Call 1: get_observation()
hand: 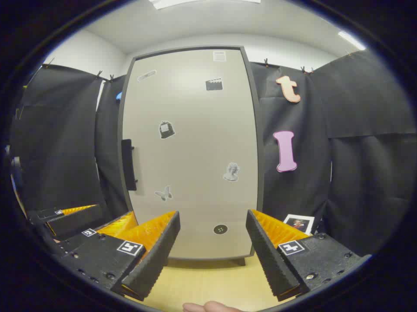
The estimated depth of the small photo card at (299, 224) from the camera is 49.2 cm.
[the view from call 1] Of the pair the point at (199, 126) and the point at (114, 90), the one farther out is the point at (114, 90).
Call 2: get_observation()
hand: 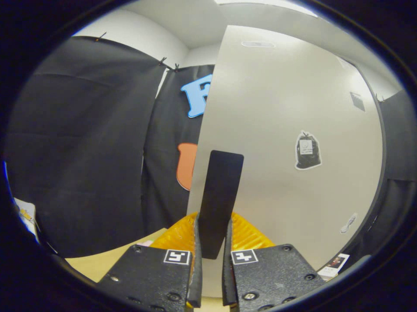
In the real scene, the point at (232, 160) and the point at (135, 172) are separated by 85.3 cm, point to point.
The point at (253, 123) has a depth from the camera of 18.8 cm.
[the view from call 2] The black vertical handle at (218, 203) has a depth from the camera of 13.2 cm.
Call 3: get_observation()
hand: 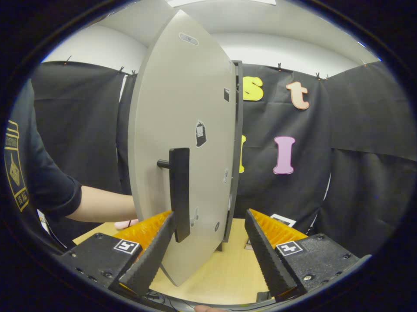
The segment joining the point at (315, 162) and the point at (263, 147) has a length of 43.4 cm.
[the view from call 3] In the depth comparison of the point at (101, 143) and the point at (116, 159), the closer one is the point at (101, 143).
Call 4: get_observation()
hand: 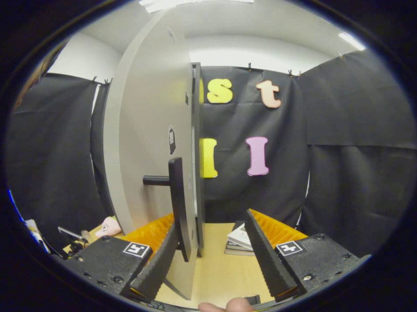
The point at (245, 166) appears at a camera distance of 91.7 cm.
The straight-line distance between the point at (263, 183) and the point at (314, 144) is 50.0 cm.
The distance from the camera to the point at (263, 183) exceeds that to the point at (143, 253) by 84.5 cm.
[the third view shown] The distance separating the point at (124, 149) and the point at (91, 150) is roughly 29.3 cm.
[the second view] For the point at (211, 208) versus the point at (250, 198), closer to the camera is the point at (211, 208).
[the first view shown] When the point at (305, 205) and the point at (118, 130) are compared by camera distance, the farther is the point at (305, 205).
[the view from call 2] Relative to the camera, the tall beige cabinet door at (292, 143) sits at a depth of 17.2 cm.
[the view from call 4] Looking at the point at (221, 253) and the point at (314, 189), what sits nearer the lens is the point at (221, 253).
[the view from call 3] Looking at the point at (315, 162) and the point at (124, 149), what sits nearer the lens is the point at (315, 162).
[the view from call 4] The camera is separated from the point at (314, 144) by 79.3 cm.
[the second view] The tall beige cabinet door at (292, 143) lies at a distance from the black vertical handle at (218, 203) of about 13.9 cm.
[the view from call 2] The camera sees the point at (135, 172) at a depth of 81.6 cm.
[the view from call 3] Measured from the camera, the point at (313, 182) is 81.1 cm away.
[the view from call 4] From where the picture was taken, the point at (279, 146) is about 88.1 cm away.
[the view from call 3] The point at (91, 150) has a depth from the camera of 77.3 cm.
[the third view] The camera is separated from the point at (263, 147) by 90.1 cm.
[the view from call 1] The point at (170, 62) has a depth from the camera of 31.1 cm.
